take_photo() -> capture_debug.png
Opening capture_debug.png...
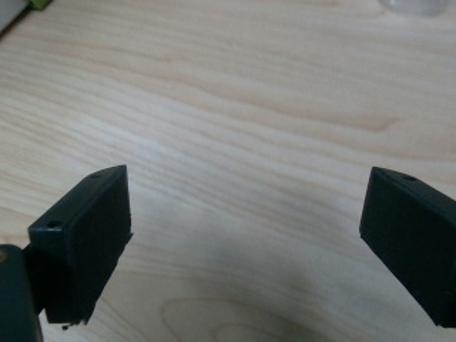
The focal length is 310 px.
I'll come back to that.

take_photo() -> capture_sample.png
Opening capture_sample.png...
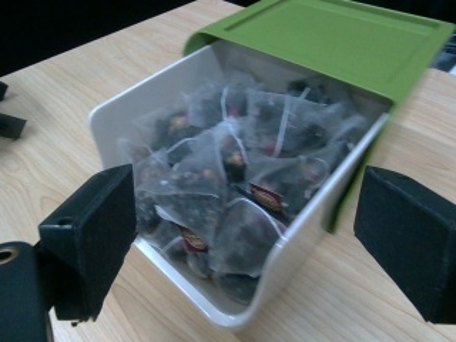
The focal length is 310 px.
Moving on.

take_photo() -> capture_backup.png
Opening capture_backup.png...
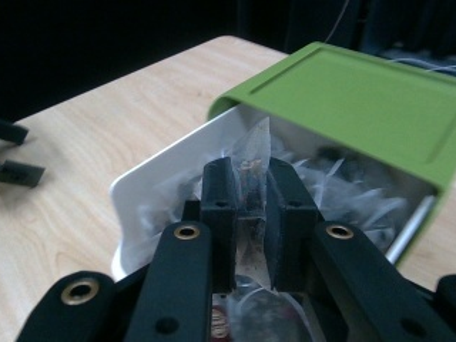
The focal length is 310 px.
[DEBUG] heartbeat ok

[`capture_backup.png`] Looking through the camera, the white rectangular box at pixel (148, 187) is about 19.9 centimeters away.
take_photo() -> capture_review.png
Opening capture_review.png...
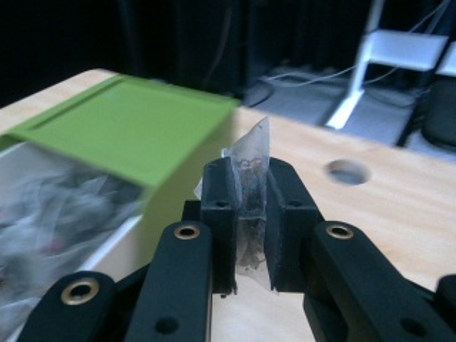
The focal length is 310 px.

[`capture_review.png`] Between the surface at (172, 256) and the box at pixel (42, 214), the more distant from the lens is the box at pixel (42, 214).
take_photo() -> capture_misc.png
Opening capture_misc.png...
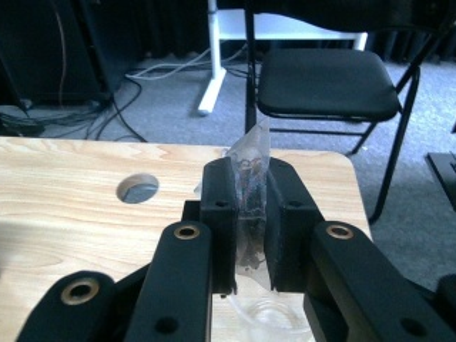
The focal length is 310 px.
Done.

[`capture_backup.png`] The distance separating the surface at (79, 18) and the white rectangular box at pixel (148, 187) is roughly 82.0 centimeters.
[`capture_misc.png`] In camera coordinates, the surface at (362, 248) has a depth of 6.6 centimeters.
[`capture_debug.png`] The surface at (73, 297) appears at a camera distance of 6.6 centimeters.
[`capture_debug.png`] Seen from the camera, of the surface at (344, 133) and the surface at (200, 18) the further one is the surface at (200, 18).
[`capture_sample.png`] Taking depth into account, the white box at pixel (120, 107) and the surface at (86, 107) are 20.8 centimeters apart.
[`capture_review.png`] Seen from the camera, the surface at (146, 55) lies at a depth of 150.9 centimeters.
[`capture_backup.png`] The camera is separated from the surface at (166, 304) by 5.0 centimeters.
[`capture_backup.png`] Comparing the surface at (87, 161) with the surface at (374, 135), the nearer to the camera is the surface at (374, 135).
